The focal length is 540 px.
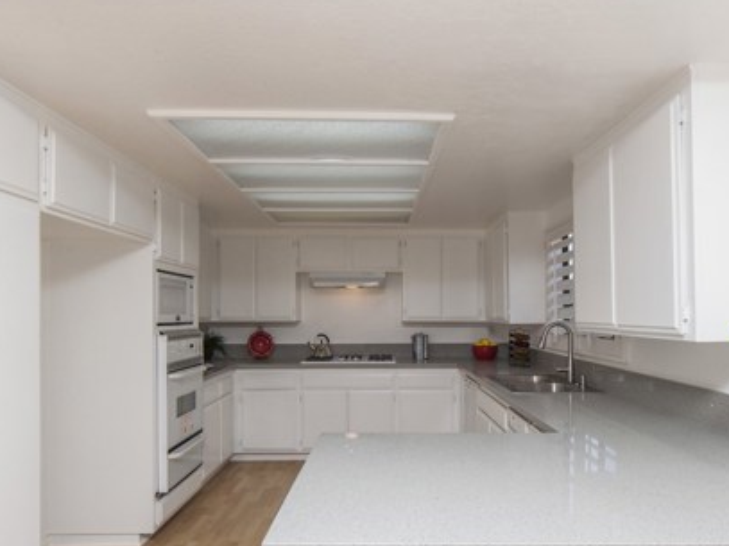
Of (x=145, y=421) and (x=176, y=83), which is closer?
(x=176, y=83)

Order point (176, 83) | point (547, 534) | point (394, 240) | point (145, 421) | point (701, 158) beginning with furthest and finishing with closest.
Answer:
1. point (394, 240)
2. point (145, 421)
3. point (176, 83)
4. point (701, 158)
5. point (547, 534)

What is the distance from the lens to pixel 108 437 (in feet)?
10.0

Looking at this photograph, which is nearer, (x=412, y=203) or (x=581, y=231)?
(x=581, y=231)

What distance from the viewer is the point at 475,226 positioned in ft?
16.0

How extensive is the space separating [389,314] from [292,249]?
115 cm

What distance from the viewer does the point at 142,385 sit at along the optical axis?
3.08m

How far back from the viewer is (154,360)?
10.3 feet

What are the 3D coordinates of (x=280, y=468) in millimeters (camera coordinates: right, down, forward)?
(-705, 1660, 4556)

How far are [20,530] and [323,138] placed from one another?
1.88 m

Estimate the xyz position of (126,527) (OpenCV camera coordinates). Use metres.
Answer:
(-1.33, 1.43, 3.06)

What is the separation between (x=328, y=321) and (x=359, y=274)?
660 mm

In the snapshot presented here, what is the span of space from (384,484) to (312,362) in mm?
3568

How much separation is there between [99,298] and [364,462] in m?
2.17

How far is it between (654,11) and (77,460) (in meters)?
3.35

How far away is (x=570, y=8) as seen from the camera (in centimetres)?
140

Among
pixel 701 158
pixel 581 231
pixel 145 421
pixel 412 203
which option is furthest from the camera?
pixel 412 203

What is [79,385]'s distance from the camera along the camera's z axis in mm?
3077

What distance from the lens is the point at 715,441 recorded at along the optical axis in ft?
5.71

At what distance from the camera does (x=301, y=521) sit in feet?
3.64

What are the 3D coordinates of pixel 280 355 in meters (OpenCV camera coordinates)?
(-0.81, 0.82, 5.33)

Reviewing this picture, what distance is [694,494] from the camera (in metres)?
1.22

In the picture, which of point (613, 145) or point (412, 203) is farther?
point (412, 203)
